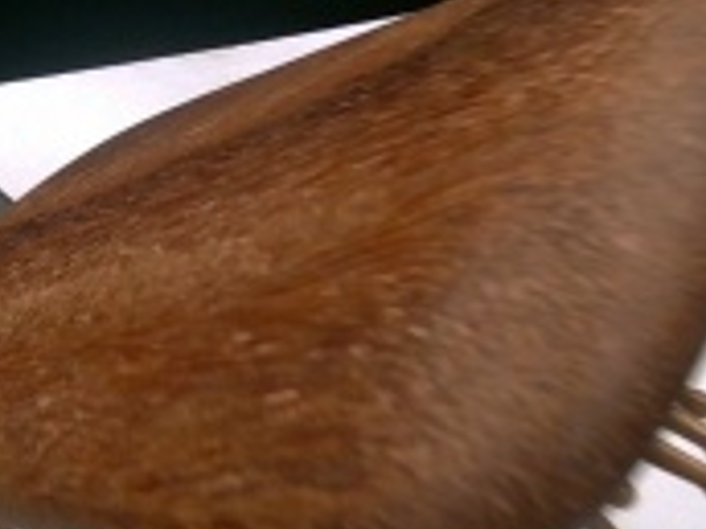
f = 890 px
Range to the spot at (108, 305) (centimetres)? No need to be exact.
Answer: Maybe 9 centimetres.
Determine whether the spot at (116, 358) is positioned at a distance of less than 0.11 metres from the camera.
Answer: yes
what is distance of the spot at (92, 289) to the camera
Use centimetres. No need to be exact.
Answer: 9 centimetres from the camera.
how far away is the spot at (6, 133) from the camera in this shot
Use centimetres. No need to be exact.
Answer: About 40 centimetres.
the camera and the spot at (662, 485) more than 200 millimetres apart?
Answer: yes
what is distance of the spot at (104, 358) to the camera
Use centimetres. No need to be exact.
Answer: 8 centimetres from the camera.
